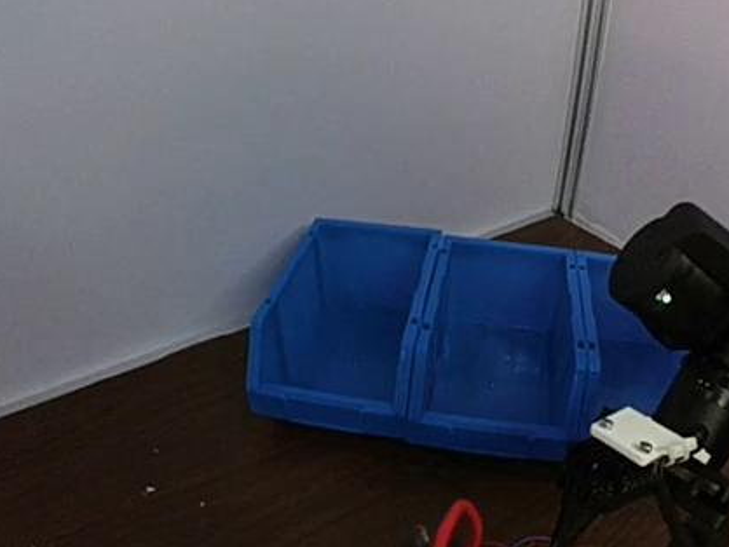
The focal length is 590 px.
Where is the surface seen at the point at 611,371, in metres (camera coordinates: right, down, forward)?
(0.280, 0.114, 0.623)

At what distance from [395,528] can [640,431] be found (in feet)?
0.891

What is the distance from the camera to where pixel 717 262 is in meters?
0.277

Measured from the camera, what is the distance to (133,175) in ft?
1.899

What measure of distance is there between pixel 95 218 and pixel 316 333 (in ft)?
0.929

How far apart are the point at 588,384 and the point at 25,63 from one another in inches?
23.11

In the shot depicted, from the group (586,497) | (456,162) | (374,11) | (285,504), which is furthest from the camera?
(456,162)

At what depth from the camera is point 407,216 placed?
0.822m

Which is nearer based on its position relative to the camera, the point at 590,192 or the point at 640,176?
the point at 640,176

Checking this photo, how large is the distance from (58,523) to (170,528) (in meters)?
0.112

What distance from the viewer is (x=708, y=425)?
28.8cm

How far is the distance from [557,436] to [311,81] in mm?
458

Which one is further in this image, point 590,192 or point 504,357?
point 590,192

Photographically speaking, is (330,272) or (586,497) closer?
(586,497)

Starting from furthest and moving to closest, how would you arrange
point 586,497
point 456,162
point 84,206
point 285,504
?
point 456,162, point 84,206, point 285,504, point 586,497

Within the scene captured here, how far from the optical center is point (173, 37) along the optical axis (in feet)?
1.755

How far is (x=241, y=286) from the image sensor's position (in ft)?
2.364

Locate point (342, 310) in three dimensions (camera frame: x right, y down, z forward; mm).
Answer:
(-27, 46, 726)

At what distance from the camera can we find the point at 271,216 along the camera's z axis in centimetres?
69.9

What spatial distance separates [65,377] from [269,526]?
1.065 feet

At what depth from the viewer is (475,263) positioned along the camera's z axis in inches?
26.20

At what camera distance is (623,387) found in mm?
600

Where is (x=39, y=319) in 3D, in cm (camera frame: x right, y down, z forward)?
(-36.2, 5.2, 58.5)
